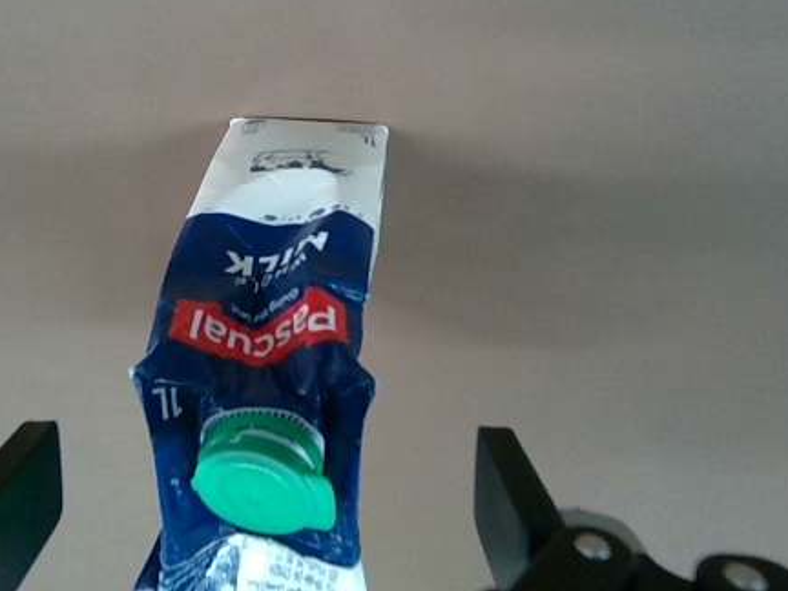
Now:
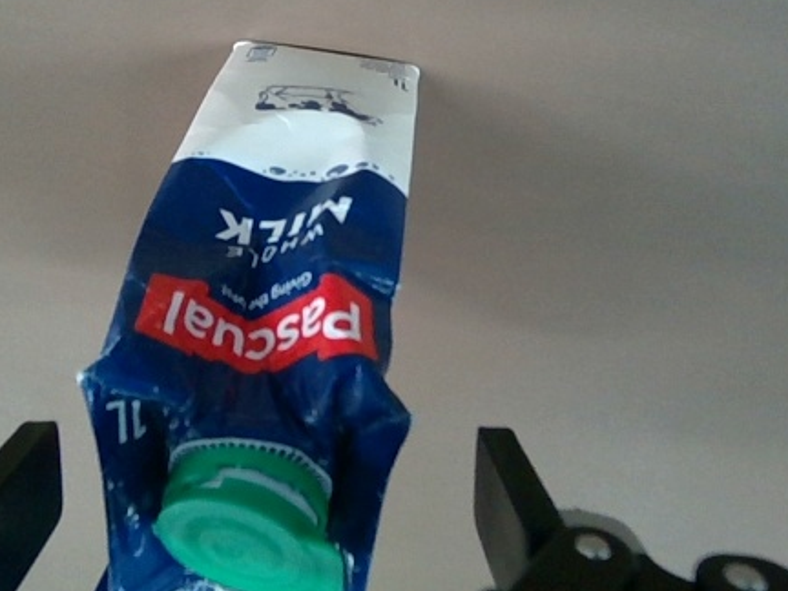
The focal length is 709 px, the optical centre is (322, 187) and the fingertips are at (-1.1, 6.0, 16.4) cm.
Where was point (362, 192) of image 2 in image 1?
[336, 227]
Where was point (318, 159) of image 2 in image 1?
[302, 206]
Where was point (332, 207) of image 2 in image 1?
[313, 239]
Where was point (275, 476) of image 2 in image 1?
[279, 432]
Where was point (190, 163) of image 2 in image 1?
[201, 217]
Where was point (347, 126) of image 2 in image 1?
[324, 179]
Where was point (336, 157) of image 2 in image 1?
[316, 203]
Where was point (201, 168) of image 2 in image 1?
[210, 221]
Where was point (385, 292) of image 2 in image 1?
[357, 300]
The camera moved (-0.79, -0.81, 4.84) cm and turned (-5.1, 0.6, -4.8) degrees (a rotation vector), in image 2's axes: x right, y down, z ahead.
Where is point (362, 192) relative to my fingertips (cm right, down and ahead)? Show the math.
Same point in image 1: (336, 227)
Lens distortion: small
Corrected for the turn = (336, 227) rotated by (5.1, -0.6, 4.8) degrees = (328, 165)
Parallax in x = 328 - 362 = -34 px
Pixels from centre = 328 - 322 = 6 px
Depth = (focal length * move right - pixels from centre * move ahead) / parallax = (709 * (-0.79) - 6 * 4.84) / (-34) = (-560.11 - 29.04) / (-34) = -589.15 / (-34) = 17.3 cm
Right of the camera = (x - centre x) * depth / focal length = (362 - 322) * 17.3 / 709 = 1.0 cm
Down from the camera = (y - centre y) * depth / focal length = (192 - 187) * 17.3 / 709 = 0.1 cm
Offset = (right, down, depth) - fingertips = (1.0, 0.1, 17.3) - (-1.1, 6.0, 16.4) = (2.1, -5.9, 0.9) cm
Would the fingertips close on that exact spot? no
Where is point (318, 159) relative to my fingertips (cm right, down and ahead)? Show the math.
Same point in image 1: (302, 206)
Lens distortion: small
Corrected for the turn = (302, 206) rotated by (5.1, -0.6, 4.8) degrees = (296, 141)
Parallax in x = 296 - 318 = -22 px
Pixels from centre = 296 - 322 = -26 px
Depth = (focal length * move right - pixels from centre * move ahead) / parallax = (709 * (-0.79) - (-26) * 4.84) / (-22) = (-560.11 - (-125.84)) / (-22) = -434.27 / (-22) = 19.7 cm
Right of the camera = (x - centre x) * depth / focal length = (318 - 322) * 19.7 / 709 = -0.1 cm
Down from the camera = (y - centre y) * depth / focal length = (159 - 187) * 19.7 / 709 = -0.8 cm
Offset = (right, down, depth) - fingertips = (-0.1, -0.8, 19.7) - (-1.1, 6.0, 16.4) = (1.0, -6.8, 3.3) cm
Would the fingertips close on that exact spot? no
